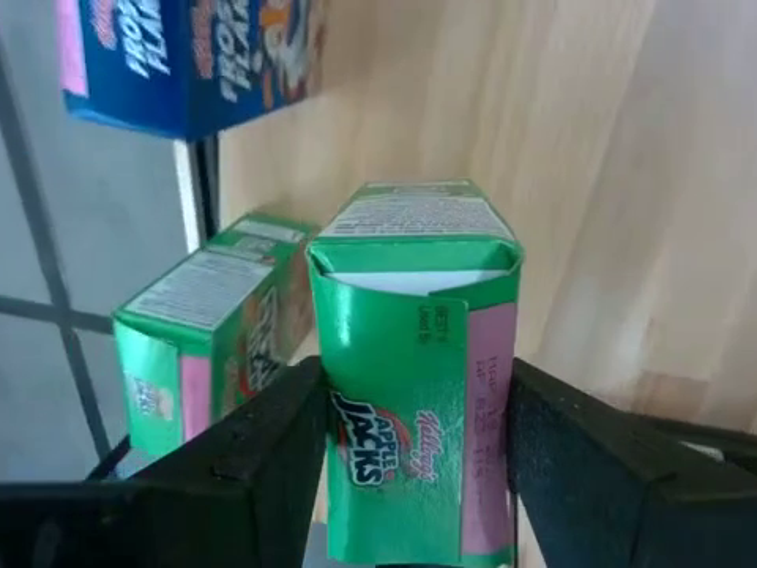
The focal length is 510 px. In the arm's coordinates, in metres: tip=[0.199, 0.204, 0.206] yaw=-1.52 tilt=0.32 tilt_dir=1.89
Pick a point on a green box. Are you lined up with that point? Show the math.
Green box: at (417, 253)
Spot straight below the gripper: (414, 377)
Offset right in the image ~ 0.002 m
Offset up in the image ~ 0.031 m
Image right, in the arm's axes = (cos(yaw), sin(yaw)) = (cos(-1.52), sin(-1.52)) = (0.051, -0.999)
Image up, in the arm's axes = (-sin(yaw), cos(yaw)) = (0.999, 0.051)
Move = offset right * image right + offset up * image up = 0.002 * (0.051, -0.999) + 0.031 * (0.999, 0.051) = (0.031, 0.000) m
Goal = tip + move = (0.199, 0.204) + (0.031, 0.000) = (0.230, 0.204) m
Length of the move = sqrt(0.031**2 + 0.000**2) = 0.031 m
Lined up (within 0.02 m)? 0.031 >= 0.02, so no
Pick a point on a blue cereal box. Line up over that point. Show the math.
Blue cereal box: at (178, 65)
Spot straight below the gripper: (414, 377)
Offset right in the image ~ -0.078 m
Offset up in the image ~ 0.060 m
Image right, in the arm's axes = (cos(yaw), sin(yaw)) = (cos(-1.52), sin(-1.52)) = (0.051, -0.999)
Image up, in the arm's axes = (-sin(yaw), cos(yaw)) = (0.999, 0.051)
Move = offset right * image right + offset up * image up = -0.078 * (0.051, -0.999) + 0.060 * (0.999, 0.051) = (0.056, 0.081) m
Goal = tip + move = (0.199, 0.204) + (0.056, 0.081) = (0.255, 0.285) m
Length of the move = sqrt(0.056**2 + 0.081**2) = 0.098 m
Already lined up (within 0.02 m)? 0.098 >= 0.02, so no
